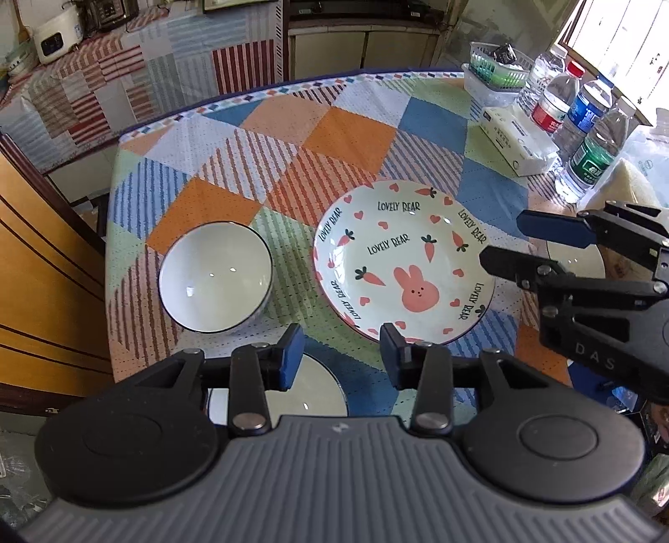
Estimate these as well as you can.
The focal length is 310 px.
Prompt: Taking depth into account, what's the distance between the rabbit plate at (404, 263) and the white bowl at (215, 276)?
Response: 205 mm

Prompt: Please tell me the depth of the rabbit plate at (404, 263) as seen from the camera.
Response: 340 mm

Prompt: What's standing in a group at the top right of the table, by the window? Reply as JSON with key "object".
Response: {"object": "plastic bottles"}

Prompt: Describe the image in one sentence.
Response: A wrist or gripper camera looks past black gripper jaws at a table with a patchwork-patterned cloth, holding white bowls, a rabbit-and-carrot plate, bottles and a tissue pack.

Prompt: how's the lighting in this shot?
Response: Daylight, bright at the window on the right

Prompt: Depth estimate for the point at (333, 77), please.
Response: 558 mm

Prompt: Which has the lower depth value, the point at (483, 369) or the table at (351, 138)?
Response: the point at (483, 369)

